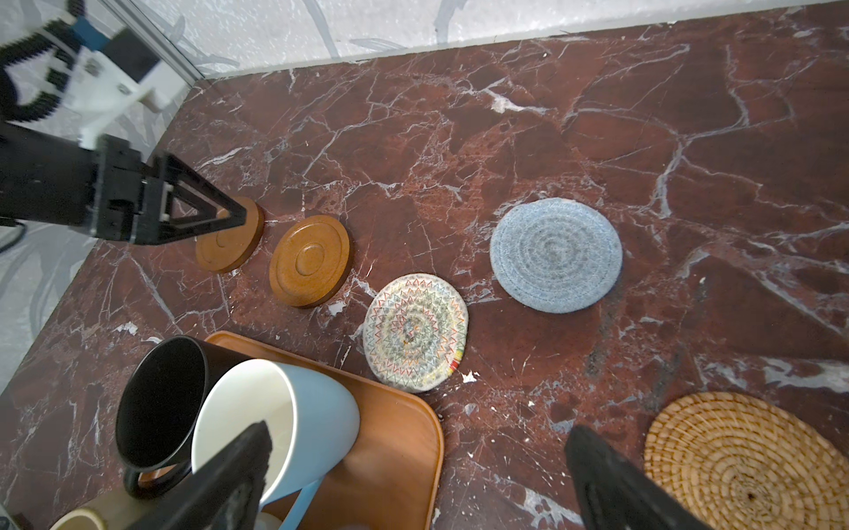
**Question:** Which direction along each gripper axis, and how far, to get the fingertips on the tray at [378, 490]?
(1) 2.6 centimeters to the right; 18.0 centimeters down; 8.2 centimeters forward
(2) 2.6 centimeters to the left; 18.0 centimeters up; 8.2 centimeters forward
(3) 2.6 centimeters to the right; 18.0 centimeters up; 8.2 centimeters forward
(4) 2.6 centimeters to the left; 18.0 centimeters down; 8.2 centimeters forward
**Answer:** 4

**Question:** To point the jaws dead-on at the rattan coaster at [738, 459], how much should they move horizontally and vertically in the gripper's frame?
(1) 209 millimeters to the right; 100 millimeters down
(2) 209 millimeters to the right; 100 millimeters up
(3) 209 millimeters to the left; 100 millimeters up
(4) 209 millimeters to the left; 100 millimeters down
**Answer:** 1

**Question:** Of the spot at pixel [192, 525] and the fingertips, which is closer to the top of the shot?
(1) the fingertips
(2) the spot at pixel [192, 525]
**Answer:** 1

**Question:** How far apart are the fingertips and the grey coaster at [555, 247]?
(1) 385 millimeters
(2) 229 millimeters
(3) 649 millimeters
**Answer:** 2

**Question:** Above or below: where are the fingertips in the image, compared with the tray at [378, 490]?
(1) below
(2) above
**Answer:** 2

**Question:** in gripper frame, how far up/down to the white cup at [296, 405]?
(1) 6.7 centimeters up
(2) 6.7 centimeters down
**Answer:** 2

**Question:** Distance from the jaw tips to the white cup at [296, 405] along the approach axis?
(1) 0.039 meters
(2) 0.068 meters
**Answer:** 2

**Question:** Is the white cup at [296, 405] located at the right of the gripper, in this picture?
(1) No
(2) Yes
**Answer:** 1

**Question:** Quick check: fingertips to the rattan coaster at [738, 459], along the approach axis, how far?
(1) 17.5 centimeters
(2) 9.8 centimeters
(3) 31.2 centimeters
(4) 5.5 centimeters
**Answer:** 4

